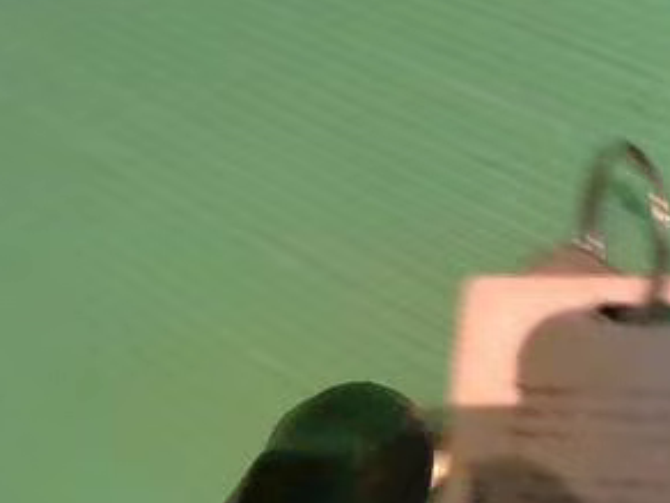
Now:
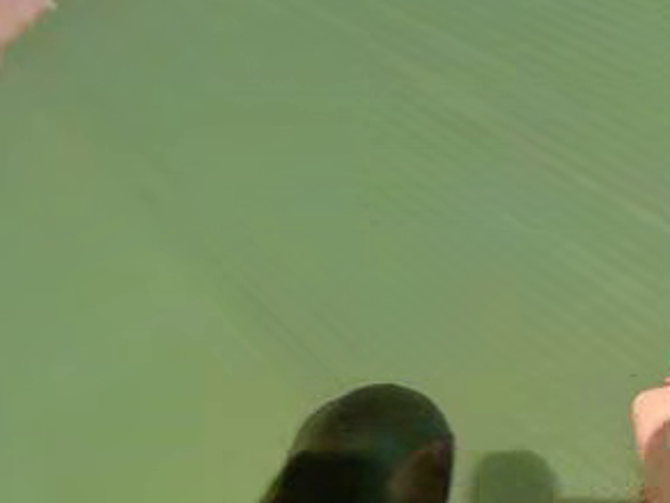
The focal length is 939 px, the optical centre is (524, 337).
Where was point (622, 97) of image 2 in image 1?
[263, 126]
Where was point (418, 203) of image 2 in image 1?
[49, 257]
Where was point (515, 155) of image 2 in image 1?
[151, 197]
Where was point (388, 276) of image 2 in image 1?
[17, 343]
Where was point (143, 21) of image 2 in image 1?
out of view
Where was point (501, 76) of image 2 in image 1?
[137, 109]
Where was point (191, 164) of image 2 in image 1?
out of view
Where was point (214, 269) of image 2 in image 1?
out of view
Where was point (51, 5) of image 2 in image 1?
out of view
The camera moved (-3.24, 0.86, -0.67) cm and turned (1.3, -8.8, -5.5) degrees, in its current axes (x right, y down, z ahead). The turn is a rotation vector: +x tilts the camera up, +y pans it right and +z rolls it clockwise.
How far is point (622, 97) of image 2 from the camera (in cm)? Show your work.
Match in image 1: (263, 126)
Lens distortion: small
With the camera's turn undone = (263, 126) rotated by (-1.3, 8.8, 5.5) degrees = (433, 137)
Shift in x = 433 - 622 = -189 px
Pixels from centre = 433 - 524 = -91 px
Depth = (focal length × move right - pixels from centre × move ahead) / shift = (939 × (-3.24) - (-91) × (-0.67)) / (-189) = (-3042.36 - 60.97) / (-189) = -3103.33 / (-189) = 16.4 cm
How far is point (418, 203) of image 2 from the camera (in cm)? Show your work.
Match in image 1: (49, 257)
Lens distortion: small
With the camera's turn undone = (49, 257) rotated by (-1.3, 8.8, 5.5) degrees = (227, 247)
Shift in x = 227 - 418 = -191 px
Pixels from centre = 227 - 524 = -297 px
Depth = (focal length × move right - pixels from centre × move ahead) / shift = (939 × (-3.24) - (-297) × (-0.67)) / (-191) = (-3042.36 - 198.99) / (-191) = -3241.35 / (-191) = 17.0 cm
